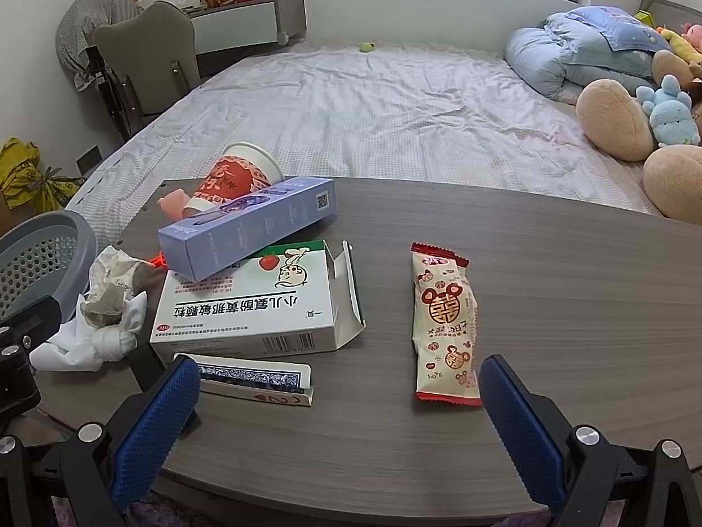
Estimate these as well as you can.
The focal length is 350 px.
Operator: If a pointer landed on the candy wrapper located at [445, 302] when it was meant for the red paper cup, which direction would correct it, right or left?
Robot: left
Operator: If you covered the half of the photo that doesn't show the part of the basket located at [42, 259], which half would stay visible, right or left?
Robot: left
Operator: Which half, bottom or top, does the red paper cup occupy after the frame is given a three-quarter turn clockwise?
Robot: bottom
